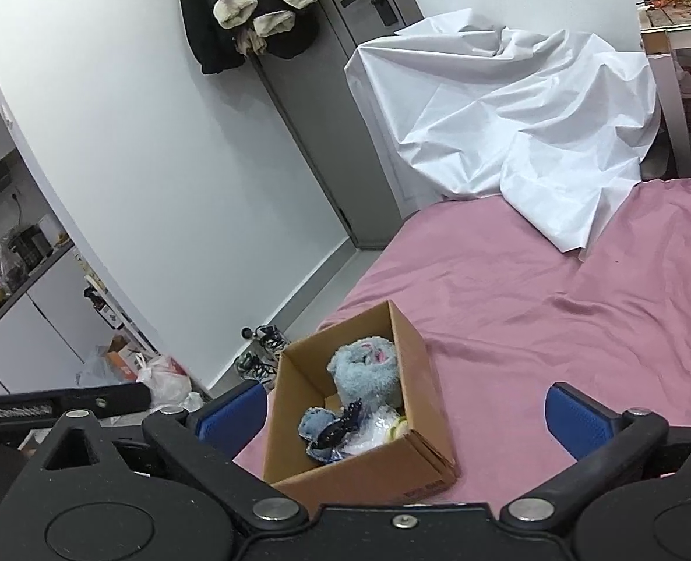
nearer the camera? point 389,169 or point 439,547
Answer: Point 439,547.
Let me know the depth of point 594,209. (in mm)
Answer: 504 mm.
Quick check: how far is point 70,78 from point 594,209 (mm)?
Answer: 1483 mm.
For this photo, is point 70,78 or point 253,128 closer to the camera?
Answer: Point 70,78.
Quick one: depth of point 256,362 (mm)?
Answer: 1404 mm.
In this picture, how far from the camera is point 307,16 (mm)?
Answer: 1201 mm.
